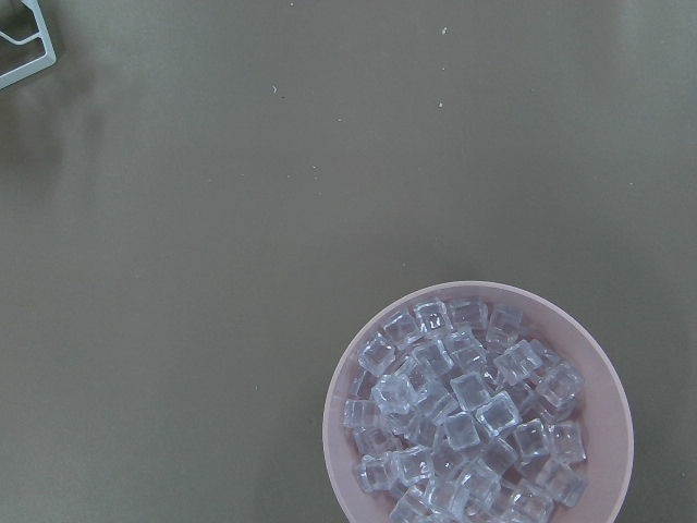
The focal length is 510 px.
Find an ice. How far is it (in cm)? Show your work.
Pixel: (471, 389)
Endpoints: (463, 375), (478, 405)
Span in pixels = sqrt((478 - 463)^2 + (405 - 375)^2) = 34 px
Actual span: about 2.4 cm
Depth = focal length * actual span / span in pixels = 510 * 2.4 / 34 = 36.0 cm
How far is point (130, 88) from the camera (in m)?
0.49
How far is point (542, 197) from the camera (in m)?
0.44
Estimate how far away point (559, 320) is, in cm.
33.9
